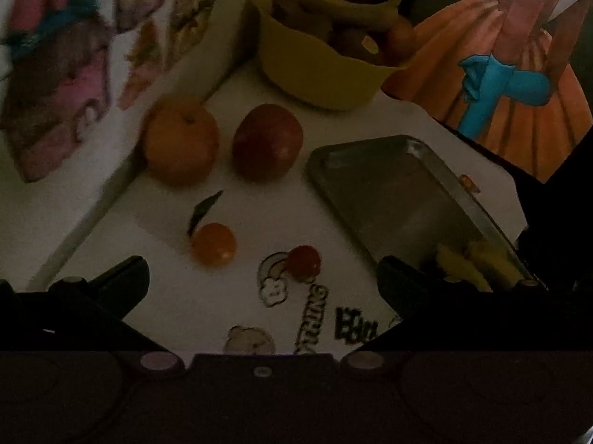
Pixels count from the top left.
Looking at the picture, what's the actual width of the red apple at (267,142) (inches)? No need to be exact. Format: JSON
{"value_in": 2}

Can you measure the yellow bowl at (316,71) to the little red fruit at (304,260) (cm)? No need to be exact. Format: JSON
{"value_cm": 22}

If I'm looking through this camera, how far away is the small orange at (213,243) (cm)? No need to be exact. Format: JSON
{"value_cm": 23}

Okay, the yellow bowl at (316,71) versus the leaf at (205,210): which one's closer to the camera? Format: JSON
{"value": "leaf"}

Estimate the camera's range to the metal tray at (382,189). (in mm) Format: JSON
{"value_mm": 366}

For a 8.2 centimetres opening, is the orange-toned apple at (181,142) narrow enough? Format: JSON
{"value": true}

